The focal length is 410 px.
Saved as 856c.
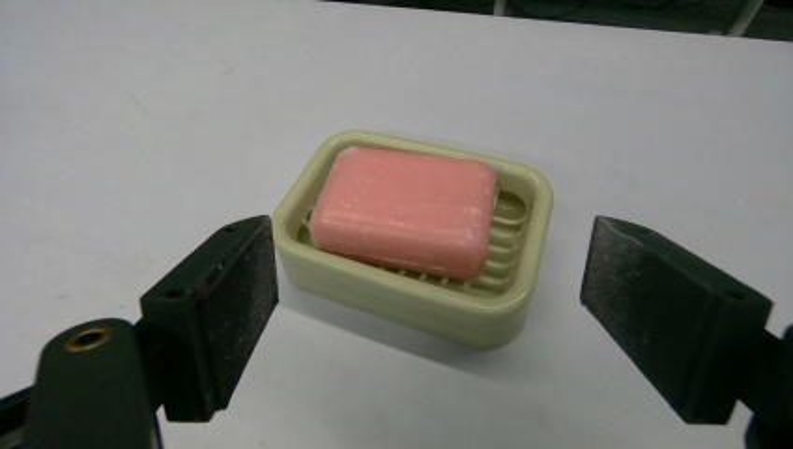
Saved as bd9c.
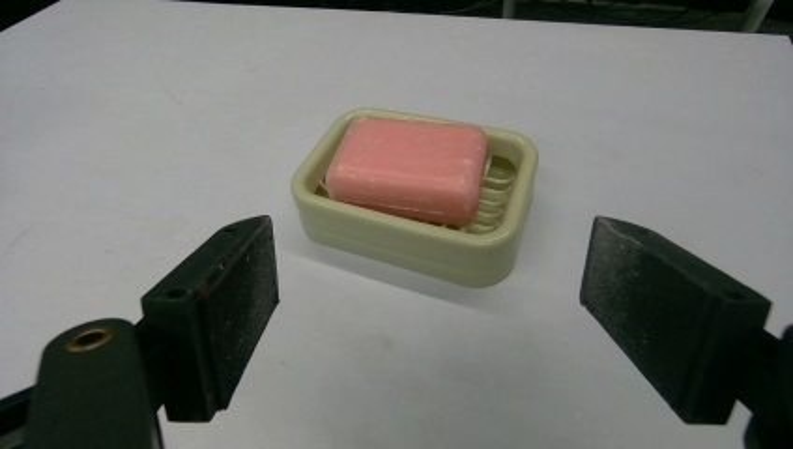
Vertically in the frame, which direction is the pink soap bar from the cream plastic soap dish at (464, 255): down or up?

Up.

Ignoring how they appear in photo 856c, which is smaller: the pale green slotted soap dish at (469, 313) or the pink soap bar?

The pink soap bar.

